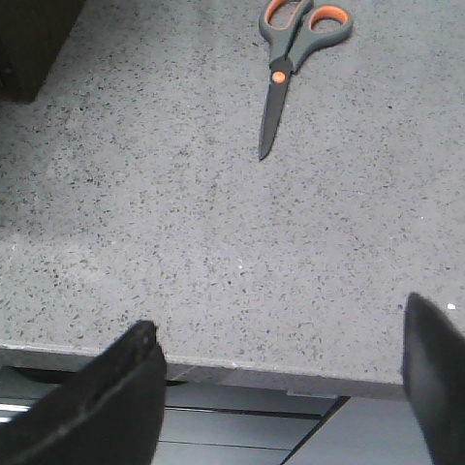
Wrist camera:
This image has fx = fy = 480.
What left-right shift would put the TCP in line with the scissors at pixel <294, 41>? Tell me briefly.
Looks like 0.009 m to the right.
For the gripper to line up with the scissors at pixel <294, 41>, what vertical move in the end effector's frame is needed? Tell me briefly.
Looks like 0.071 m up.
Ignoring left-right and up-down, how far ahead of the fingers along the gripper's axis is the scissors at pixel <294, 41>? Tell me briefly.
Approx. 0.334 m.
